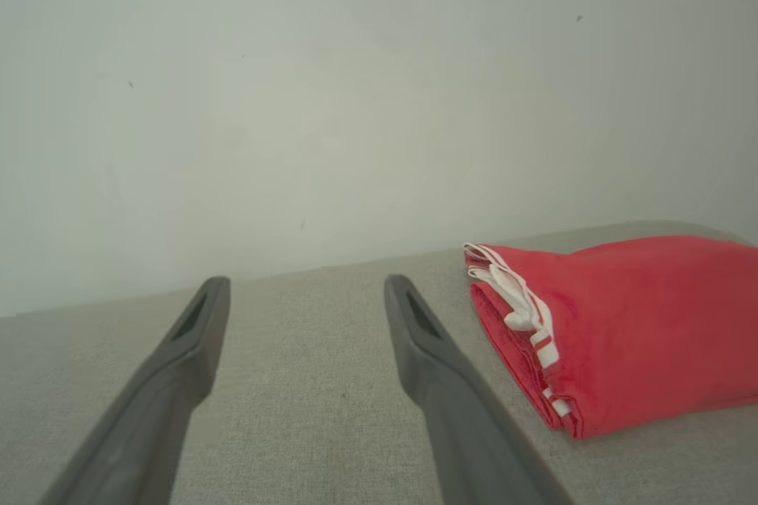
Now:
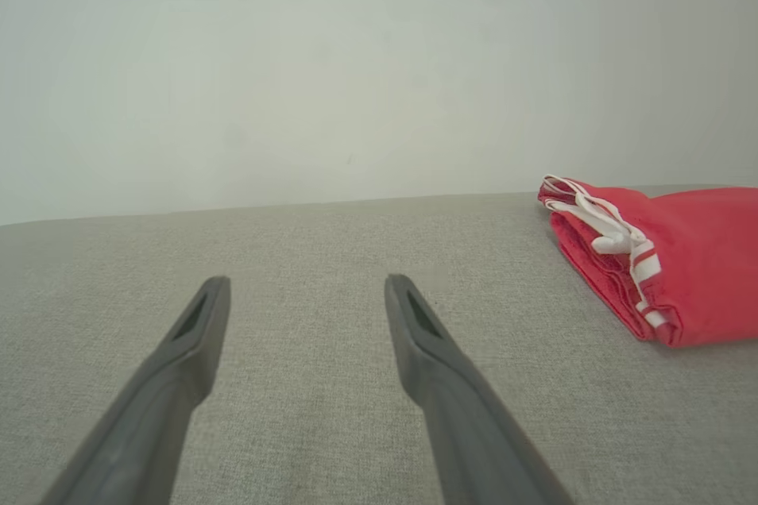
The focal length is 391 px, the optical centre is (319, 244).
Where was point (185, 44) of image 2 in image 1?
[122, 132]
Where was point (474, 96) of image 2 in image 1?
[406, 155]
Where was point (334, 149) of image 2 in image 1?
[280, 216]
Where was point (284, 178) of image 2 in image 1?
[236, 248]
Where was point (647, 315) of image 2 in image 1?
[553, 403]
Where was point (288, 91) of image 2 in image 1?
[228, 167]
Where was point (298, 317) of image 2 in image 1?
[220, 430]
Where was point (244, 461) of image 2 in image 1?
out of view
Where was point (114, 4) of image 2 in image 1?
[50, 101]
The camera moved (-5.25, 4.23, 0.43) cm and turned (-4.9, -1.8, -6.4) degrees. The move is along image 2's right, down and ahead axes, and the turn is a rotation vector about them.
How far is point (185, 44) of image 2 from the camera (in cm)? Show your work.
Same point in image 1: (122, 132)
Lens distortion: small
Without the rotation = (122, 132) rotated by (4.9, 1.8, 6.4) degrees = (147, 76)
Parallax in x = 147 − 185 = -38 px
Pixels from centre = 147 − 319 = -172 px
Depth = (focal length × move right − pixels from centre × move ahead) / parallax = (391 × (-5.25) − (-172) × 0.43) / (-38) = (-2052.75 − (-73.96)) / (-38) = -1978.79 / (-38) = 52.1 cm
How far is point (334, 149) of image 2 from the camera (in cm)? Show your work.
Same point in image 1: (280, 216)
Lens distortion: small
Without the rotation = (280, 216) rotated by (4.9, 1.8, 6.4) degrees = (297, 179)
Parallax in x = 297 − 334 = -37 px
Pixels from centre = 297 − 319 = -22 px
Depth = (focal length × move right − pixels from centre × move ahead) / parallax = (391 × (-5.25) − (-22) × 0.43) / (-37) = (-2052.75 − (-9.46)) / (-37) = -2043.29 / (-37) = 55.2 cm
